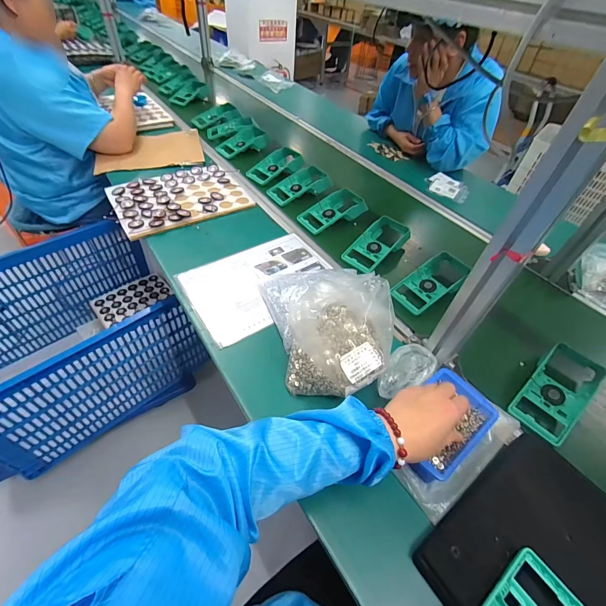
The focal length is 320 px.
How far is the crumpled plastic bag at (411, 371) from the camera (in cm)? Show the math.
Edges: (377, 389), (437, 360)
True span ≈ 10.8 cm
Span in pixels = √((437 - 377)² + (389 - 360)²) = 67 px
Distance = focal length × true span / span in pixels = 320 × 10.8 / 67 = 51.6 cm
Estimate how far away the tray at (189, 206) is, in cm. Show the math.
Edges: (115, 217), (237, 183)
True span ≈ 33.8 cm
Span in pixels = √((237 - 115)² + (217 - 183)²) = 127 px
Distance = focal length × true span / span in pixels = 320 × 33.8 / 127 = 85.2 cm
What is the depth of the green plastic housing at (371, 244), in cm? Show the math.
Edges: (353, 268), (399, 222)
True span ≈ 15.5 cm
Span in pixels = √((399 - 353)² + (268 - 222)²) = 65 px
Distance = focal length × true span / span in pixels = 320 × 15.5 / 65 = 76.3 cm
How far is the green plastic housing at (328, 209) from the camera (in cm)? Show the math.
Edges: (307, 230), (358, 196)
True span ≈ 16.3 cm
Span in pixels = √((358 - 307)² + (230 - 196)²) = 61 px
Distance = focal length × true span / span in pixels = 320 × 16.3 / 61 = 85.5 cm
